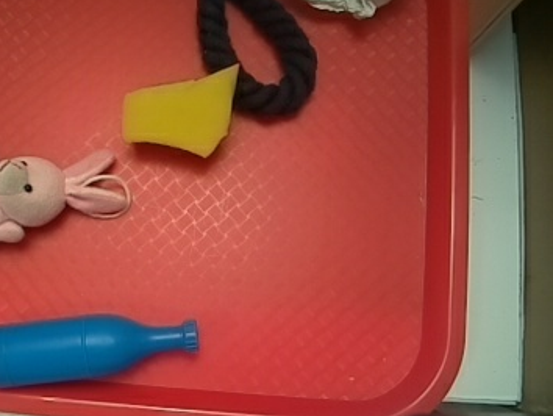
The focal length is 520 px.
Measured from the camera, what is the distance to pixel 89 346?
9.60 inches

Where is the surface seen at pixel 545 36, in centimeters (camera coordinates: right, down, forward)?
(15.6, -9.9, 33.2)

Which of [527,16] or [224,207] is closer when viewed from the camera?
[224,207]

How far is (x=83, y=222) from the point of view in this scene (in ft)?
0.922

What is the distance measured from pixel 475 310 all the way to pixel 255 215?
0.139 meters

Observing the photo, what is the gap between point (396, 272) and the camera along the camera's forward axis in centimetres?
30.8

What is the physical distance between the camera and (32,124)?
0.289 meters

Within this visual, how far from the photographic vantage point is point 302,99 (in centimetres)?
30.6

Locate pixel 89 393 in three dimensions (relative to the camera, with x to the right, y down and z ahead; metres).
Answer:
(-0.098, 0.099, 0.256)

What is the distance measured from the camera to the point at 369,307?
30.1 cm

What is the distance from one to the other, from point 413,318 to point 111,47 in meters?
0.236

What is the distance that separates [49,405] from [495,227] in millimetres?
276

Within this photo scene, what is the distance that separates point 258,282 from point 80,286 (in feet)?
0.330

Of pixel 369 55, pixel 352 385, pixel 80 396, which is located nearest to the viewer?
pixel 80 396

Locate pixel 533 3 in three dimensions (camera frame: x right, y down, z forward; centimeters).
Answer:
(15.5, -12.3, 34.7)

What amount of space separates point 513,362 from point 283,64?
0.216 m

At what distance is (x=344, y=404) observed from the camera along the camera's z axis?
0.285m

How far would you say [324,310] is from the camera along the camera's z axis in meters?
0.296

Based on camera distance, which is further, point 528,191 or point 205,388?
point 528,191

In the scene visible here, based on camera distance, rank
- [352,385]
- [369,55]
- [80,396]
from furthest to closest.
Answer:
[369,55] → [352,385] → [80,396]

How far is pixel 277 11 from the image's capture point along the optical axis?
12.20 inches

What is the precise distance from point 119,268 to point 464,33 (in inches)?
9.64

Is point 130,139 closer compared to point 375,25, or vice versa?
point 130,139
